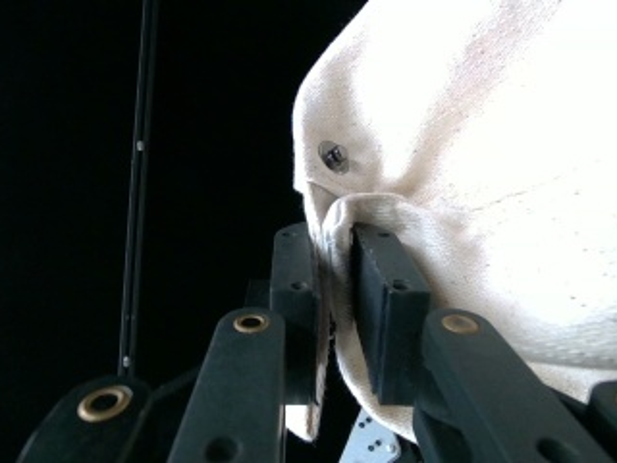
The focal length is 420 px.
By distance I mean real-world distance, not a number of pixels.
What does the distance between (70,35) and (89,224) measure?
47.4 centimetres

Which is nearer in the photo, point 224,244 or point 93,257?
point 93,257

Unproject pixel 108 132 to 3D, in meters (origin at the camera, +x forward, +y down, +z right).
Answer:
(1.060, -0.256, -0.514)

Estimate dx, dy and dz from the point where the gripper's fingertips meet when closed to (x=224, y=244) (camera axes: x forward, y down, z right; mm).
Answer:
(1074, 29, -245)

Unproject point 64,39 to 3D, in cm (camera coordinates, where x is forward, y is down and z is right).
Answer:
(101.7, -47.8, -60.8)

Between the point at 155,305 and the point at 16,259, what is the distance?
35.0cm

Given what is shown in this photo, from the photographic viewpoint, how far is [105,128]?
105.7 centimetres

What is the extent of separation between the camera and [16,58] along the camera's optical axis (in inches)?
38.70

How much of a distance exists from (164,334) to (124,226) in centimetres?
30.9

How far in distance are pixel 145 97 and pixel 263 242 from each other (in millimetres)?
505

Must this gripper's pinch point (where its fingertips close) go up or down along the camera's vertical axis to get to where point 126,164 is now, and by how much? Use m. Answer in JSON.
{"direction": "up", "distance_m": 0.180}

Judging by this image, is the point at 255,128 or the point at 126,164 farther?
the point at 255,128

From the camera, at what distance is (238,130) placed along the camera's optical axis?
119.8 cm

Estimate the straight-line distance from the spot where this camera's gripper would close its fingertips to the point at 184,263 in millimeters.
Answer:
1089

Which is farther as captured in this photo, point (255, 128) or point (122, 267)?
point (255, 128)

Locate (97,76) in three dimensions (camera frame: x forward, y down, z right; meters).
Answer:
(1.046, -0.396, -0.539)

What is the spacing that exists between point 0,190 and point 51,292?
0.27 m

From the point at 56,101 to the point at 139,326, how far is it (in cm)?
60.9

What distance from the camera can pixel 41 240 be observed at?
1.02 meters

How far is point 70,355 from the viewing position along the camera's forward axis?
104.6cm

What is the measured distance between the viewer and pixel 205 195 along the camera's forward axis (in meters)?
1.16

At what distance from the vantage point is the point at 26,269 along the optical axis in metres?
1.01

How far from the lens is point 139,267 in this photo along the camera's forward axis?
3.592ft

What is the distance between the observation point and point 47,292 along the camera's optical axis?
40.32 inches
